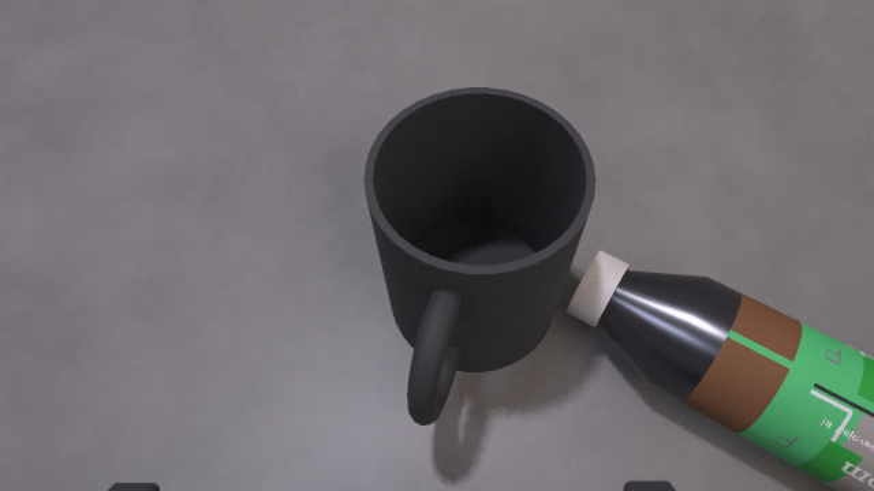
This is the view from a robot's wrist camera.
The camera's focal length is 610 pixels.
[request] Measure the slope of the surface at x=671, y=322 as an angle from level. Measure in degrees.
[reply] 34°
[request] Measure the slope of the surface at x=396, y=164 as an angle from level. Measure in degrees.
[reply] 90°
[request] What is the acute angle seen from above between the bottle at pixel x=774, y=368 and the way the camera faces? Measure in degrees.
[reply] 54°
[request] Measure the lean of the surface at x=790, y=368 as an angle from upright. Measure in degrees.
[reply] 76°
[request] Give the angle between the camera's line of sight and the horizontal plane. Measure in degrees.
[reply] 60°
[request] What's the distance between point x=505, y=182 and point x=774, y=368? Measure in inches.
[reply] 5 inches
